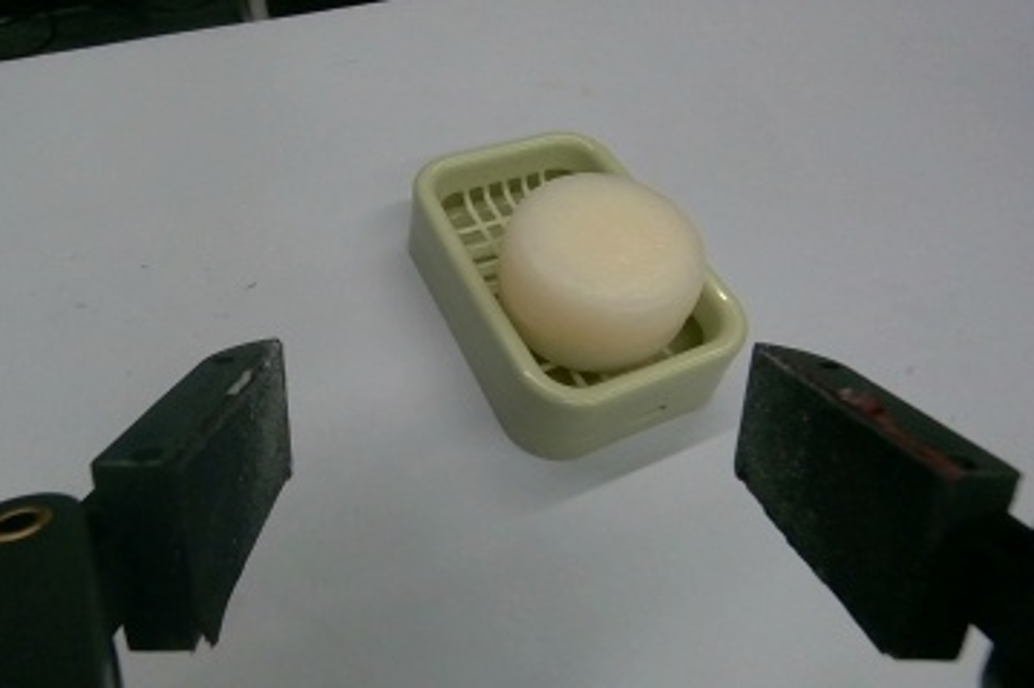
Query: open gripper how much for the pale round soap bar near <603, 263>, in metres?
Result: around 0.063 metres
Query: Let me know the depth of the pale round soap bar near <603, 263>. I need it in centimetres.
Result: around 19.1 centimetres
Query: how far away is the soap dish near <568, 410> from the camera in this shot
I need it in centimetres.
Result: around 18.7 centimetres
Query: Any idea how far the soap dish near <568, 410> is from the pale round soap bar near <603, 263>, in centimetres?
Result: around 4.6 centimetres
